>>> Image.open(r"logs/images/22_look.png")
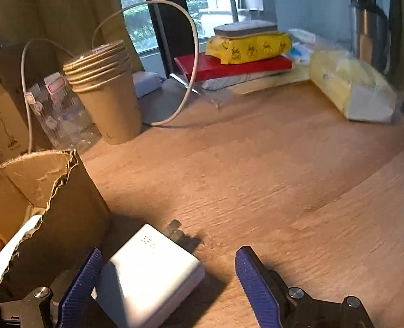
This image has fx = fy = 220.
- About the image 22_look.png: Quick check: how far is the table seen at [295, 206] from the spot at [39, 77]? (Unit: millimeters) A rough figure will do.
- 382 millimeters
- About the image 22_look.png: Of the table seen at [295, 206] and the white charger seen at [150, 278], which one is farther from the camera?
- the table
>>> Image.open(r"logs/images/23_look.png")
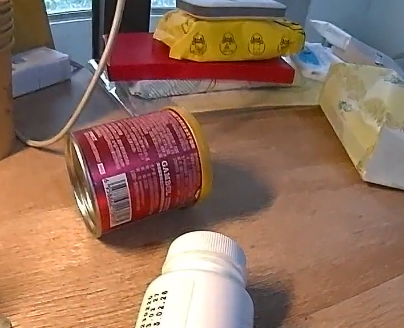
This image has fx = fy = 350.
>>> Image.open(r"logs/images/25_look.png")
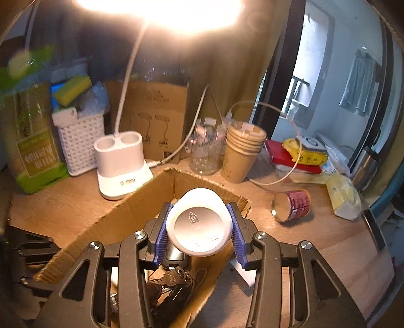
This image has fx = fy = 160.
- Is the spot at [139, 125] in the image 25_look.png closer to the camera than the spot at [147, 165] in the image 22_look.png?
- no
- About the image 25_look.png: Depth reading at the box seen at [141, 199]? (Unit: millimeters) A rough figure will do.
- 188 millimeters
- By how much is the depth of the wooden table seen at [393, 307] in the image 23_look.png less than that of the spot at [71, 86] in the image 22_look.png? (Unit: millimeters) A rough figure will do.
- 41 millimeters
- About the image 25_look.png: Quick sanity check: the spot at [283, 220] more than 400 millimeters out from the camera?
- no
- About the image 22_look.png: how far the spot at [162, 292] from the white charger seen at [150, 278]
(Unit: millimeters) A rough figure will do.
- 10 millimeters
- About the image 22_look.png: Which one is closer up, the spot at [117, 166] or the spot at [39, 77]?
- the spot at [117, 166]
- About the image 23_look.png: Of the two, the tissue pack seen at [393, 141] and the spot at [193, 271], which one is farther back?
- the tissue pack seen at [393, 141]
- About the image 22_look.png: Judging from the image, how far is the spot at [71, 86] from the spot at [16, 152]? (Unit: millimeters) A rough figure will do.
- 137 millimeters
